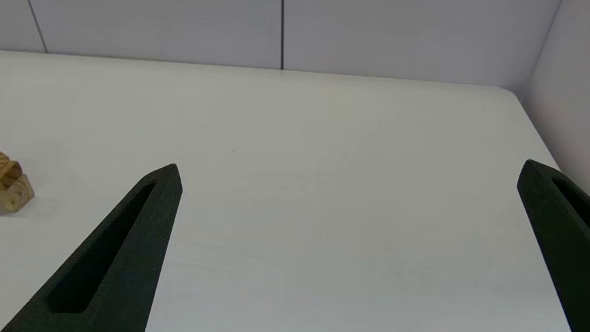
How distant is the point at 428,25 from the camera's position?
2.070ft

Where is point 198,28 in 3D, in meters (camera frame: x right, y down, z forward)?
(-0.144, -0.206, 0.677)

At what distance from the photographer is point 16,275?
36.6 centimetres

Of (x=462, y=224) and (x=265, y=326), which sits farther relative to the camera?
(x=462, y=224)

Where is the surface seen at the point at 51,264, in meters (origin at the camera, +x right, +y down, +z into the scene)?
(-0.208, 0.085, 0.375)

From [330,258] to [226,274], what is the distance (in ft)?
0.298

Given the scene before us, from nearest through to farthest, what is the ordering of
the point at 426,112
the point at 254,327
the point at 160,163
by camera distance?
1. the point at 254,327
2. the point at 160,163
3. the point at 426,112

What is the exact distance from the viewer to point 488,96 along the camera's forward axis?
632 mm

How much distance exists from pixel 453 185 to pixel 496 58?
28.3 cm

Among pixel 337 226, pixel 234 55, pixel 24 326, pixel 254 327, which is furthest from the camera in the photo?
pixel 234 55

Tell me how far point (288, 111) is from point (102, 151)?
0.765 feet

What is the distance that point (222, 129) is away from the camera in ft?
1.809

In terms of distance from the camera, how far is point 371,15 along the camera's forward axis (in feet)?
2.075

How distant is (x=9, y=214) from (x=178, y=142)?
18.5cm

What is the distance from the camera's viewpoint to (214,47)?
0.692 meters

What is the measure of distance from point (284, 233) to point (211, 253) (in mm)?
69

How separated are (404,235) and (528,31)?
15.93 inches

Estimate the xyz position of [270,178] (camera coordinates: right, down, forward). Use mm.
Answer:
(-26, 14, 474)

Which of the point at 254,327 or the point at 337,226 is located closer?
the point at 254,327

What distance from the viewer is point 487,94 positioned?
636 millimetres

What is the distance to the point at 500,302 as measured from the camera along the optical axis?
0.345 m

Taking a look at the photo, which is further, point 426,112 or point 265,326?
point 426,112

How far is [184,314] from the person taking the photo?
1.104ft
